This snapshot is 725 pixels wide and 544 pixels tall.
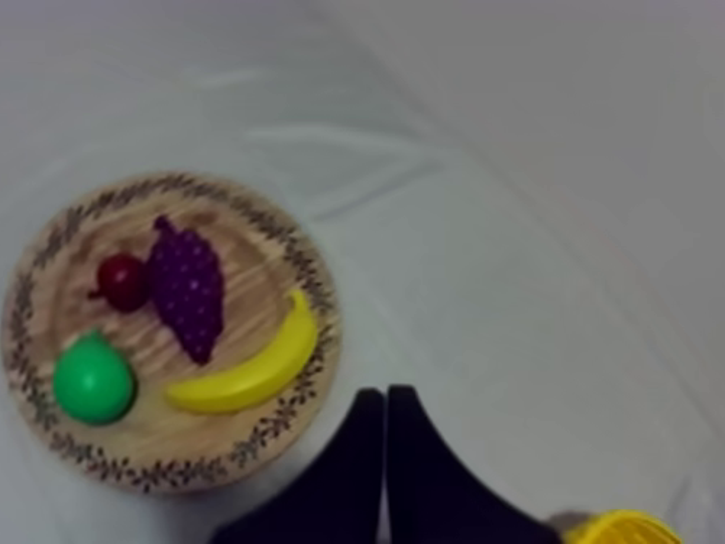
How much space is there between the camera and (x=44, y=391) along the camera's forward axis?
40.1 cm

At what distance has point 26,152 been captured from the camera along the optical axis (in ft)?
1.66

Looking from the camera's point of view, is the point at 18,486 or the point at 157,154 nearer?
the point at 18,486

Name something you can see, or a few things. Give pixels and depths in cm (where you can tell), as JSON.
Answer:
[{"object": "basket", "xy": [615, 528]}, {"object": "pear", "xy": [93, 379], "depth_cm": 37.3}, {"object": "board", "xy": [246, 217], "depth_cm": 51.9}]

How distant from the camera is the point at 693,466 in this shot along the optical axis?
488 millimetres

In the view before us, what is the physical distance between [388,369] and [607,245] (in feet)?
0.92

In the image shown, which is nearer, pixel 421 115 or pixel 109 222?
pixel 109 222

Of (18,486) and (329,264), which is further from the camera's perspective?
(329,264)

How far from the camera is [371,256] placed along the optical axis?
21.06 inches

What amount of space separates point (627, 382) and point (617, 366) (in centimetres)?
2.0

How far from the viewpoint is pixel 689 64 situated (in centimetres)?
41.7

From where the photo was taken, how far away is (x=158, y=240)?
454 mm

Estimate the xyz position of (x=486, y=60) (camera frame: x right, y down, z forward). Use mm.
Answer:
(137, -239, 589)

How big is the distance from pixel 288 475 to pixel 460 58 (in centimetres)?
48.1

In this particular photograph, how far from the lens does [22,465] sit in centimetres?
37.4

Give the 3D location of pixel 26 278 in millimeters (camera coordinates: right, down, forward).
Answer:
(-303, 6, 441)

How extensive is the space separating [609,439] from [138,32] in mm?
705

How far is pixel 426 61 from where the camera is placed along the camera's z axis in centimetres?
65.1
